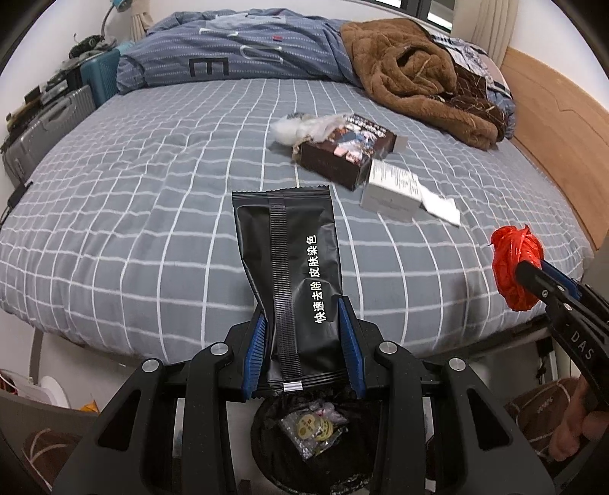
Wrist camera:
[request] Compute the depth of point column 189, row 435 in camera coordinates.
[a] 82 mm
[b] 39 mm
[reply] b
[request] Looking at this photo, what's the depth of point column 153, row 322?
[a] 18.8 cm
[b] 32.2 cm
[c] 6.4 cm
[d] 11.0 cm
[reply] a
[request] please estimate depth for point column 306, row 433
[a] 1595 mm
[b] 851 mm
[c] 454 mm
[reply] c
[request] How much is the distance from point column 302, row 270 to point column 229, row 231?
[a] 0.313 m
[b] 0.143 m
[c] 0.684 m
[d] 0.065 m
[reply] b
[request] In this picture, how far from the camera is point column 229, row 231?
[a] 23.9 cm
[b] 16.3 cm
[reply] a
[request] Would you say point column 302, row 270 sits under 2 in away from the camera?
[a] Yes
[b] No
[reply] b
